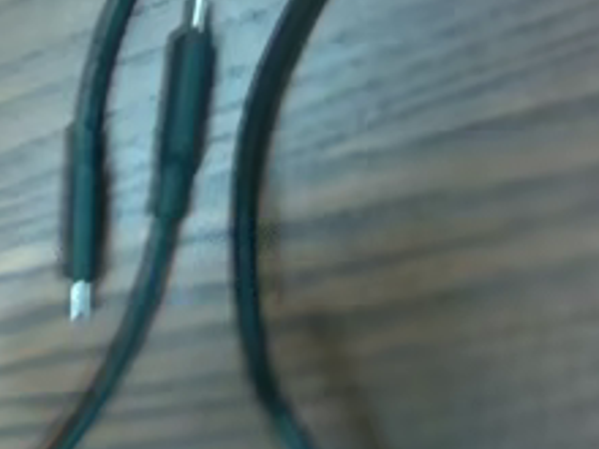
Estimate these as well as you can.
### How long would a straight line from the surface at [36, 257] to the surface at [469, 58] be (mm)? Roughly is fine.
88 millimetres

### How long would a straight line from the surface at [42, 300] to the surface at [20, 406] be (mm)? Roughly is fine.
22 millimetres

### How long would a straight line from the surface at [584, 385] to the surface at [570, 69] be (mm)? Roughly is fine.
56 millimetres

